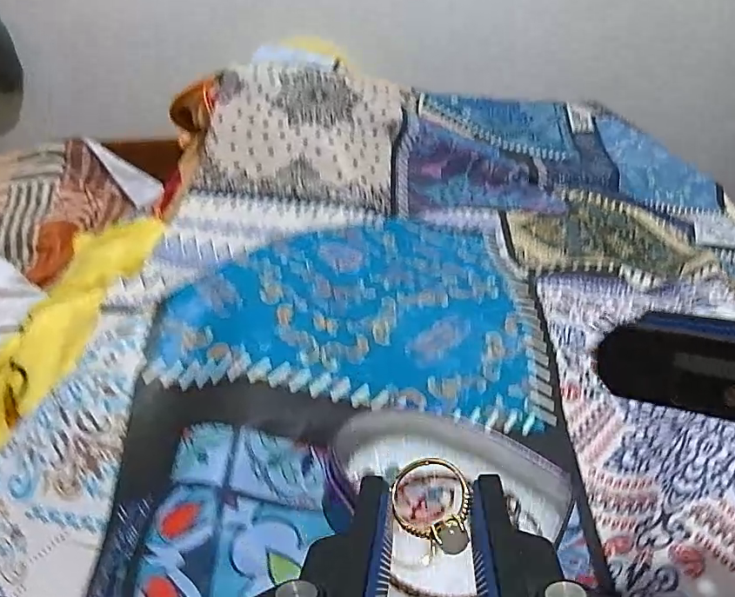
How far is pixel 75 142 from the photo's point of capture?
82.9cm

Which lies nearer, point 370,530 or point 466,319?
point 370,530

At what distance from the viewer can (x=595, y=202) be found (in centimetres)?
53.5

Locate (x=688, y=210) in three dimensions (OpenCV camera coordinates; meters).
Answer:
(0.468, -0.143, 0.684)

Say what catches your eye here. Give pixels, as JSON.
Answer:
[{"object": "gold ring", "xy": [427, 494]}]

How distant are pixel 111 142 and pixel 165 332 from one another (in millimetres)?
753

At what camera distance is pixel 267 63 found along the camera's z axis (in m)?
0.613

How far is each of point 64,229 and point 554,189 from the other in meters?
0.730

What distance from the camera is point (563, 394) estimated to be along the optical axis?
0.283 m

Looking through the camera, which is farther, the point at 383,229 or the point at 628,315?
the point at 383,229

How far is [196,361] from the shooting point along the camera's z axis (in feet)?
0.846

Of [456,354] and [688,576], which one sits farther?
[456,354]

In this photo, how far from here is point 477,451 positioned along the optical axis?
217 mm

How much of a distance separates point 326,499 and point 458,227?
33.1cm

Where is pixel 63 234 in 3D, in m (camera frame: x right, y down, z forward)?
(-0.485, -0.113, 0.749)

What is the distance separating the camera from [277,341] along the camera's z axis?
0.270 metres

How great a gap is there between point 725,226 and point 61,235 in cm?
100.9

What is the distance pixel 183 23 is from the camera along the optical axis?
1.263 meters
